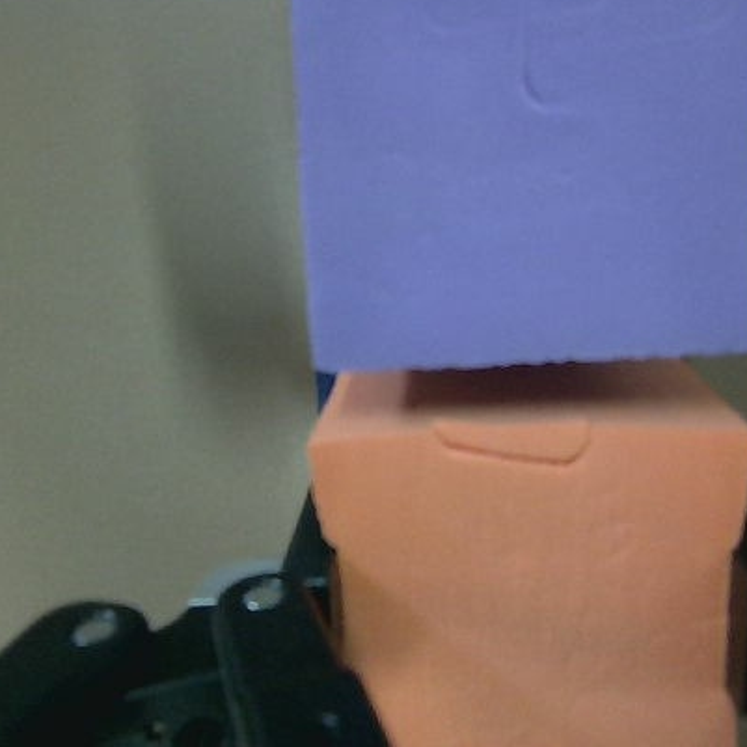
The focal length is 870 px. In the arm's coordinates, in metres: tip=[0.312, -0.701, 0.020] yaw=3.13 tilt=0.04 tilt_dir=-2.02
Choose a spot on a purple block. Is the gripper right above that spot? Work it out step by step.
Purple block: at (535, 114)
Where the gripper would land: (519, 508)
Error right in the picture ~ 0.000 m
Error up in the picture ~ 0.069 m
Picture right, in the arm's axes = (cos(yaw), sin(yaw)) = (cos(3.13), sin(3.13)) = (-1.000, 0.012)
Picture up, in the arm's axes = (-sin(yaw), cos(yaw)) = (-0.012, -1.000)
Move = error right * picture right + error up * picture up = 0.000 * (-1.000, 0.012) + 0.069 * (-0.012, -1.000) = (-0.001, -0.069) m
Target = tip + move = (0.312, -0.701) + (-0.001, -0.069) = (0.311, -0.770) m
Length of the move = sqrt((-0.001)**2 + (-0.069)**2) = 0.069 m
Lined up (within 0.02 m)? 0.069 >= 0.02, so no
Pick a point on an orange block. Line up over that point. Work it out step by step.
Orange block: at (531, 543)
Where the gripper would land: (519, 508)
Error right in the picture ~ 0.000 m
Error up in the picture ~ 0.011 m (as if seen from straight overhead; perspective puts the point's pixel below the landing spot)
Picture right, in the arm's axes = (cos(yaw), sin(yaw)) = (cos(3.13), sin(3.13)) = (-1.000, 0.012)
Picture up, in the arm's axes = (-sin(yaw), cos(yaw)) = (-0.012, -1.000)
Move = error right * picture right + error up * picture up = 0.000 * (-1.000, 0.012) + 0.011 * (-0.012, -1.000) = (0.000, -0.011) m
Target = tip + move = (0.312, -0.701) + (0.000, -0.011) = (0.312, -0.712) m
Length of the move = sqrt(0.000**2 + (-0.011)**2) = 0.011 m
Already lined up (within 0.02 m)? 0.011 < 0.02, so yes
